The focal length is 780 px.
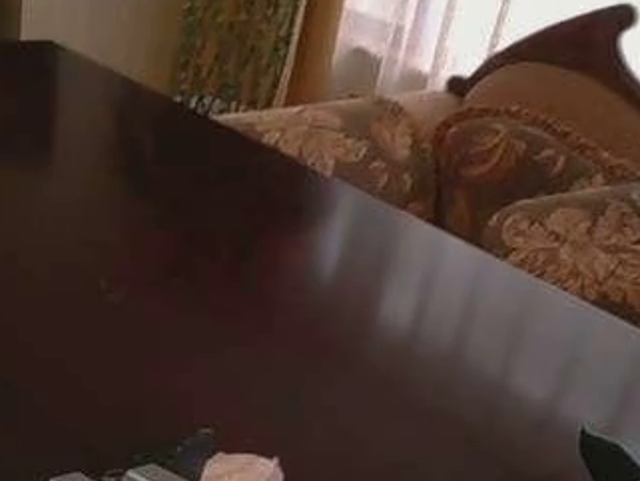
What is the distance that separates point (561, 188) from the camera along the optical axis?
4.819 feet

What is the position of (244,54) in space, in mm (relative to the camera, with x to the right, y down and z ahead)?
(-198, -492, 2107)

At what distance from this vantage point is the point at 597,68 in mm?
1650

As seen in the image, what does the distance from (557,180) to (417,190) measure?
271 millimetres

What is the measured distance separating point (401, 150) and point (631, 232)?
1.537ft

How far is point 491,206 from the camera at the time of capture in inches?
59.42

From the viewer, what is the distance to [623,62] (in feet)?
5.363

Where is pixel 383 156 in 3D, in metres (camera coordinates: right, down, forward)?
(0.126, -0.161, 1.516)

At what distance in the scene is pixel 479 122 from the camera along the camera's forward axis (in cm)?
157.5

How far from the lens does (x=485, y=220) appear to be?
4.960 feet

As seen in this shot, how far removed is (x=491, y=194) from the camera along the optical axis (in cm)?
151.5

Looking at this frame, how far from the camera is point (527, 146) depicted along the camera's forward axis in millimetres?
1516

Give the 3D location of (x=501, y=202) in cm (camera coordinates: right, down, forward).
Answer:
(35.3, -7.3, 150.2)

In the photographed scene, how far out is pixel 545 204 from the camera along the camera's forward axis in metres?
1.416
